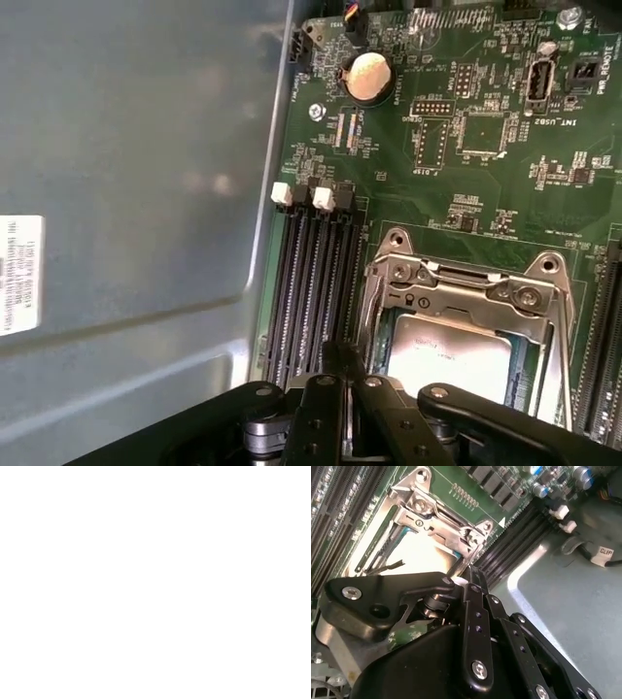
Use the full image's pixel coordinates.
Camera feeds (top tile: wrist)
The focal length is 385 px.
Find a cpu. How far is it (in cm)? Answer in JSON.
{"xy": [452, 353], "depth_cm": 14.2}
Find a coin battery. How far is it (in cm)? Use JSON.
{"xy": [369, 76], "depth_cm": 15.8}
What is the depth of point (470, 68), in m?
0.147
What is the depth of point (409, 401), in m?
0.107
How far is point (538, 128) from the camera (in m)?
0.137
